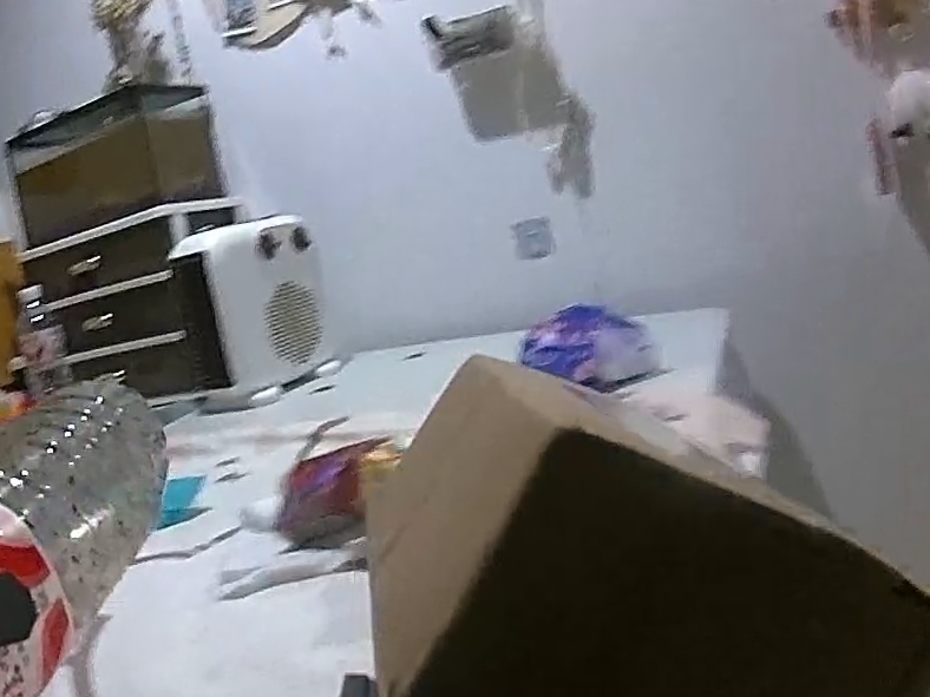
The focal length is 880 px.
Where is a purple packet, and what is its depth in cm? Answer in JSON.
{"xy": [581, 343], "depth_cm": 82.3}
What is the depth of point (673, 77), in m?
1.069
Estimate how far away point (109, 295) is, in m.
1.286
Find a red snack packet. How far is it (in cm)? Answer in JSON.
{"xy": [332, 485], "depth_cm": 53.3}
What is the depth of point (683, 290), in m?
1.169
